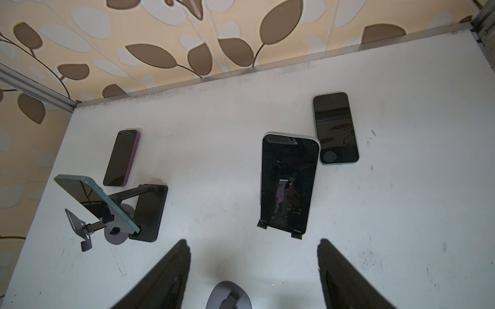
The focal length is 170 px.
Say how far the tool tip is from the dark phone at [335, 128]. In cm, please. Tell me briefly.
Answer: 33.1 centimeters in a straight line.
Whether the white-edged phone at [289, 185] is to the gripper's right. True or false?
Answer: True.
How far ahead of your fingertips is the white-edged phone at [289, 185], counting only the way the gripper faces, in cm? Tell me briefly.
Answer: 13.2 centimeters in the pointing direction.
